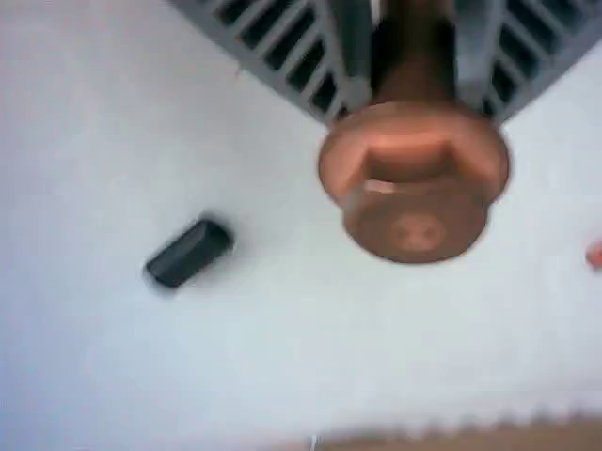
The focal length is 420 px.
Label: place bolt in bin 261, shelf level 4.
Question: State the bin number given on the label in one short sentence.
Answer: The bin number on the label is 261.

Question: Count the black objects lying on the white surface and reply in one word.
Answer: One.

Question: Figure out whether the spot at pixel column 205, row 277 or the spot at pixel column 391, row 178 is nearer the camera. Reply in plain English.
Answer: Going with the spot at pixel column 391, row 178.

Question: What is the true 3D distance from the copper bolt at column 413, row 178 to the spot at pixel column 165, row 298? Reply in plain English.
Answer: Looks like 11 inches.

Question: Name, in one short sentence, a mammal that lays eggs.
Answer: The platypus is a mammal that lays eggs.

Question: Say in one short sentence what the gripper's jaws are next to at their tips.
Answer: The tips of the jaws are next to a copper-coloured bolt.

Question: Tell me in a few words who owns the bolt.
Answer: Can't tell from the photo.

Question: Distance of the copper bolt at column 413, row 178 from the lens? Reply in plain English.
Answer: Maybe 3 inches.

Question: Is the spot at pixel column 165, row 298 nearer the camera than the spot at pixel column 420, row 123, or is it the reverse? Reply in plain English.
Answer: The closer one is the spot at pixel column 420, row 123.

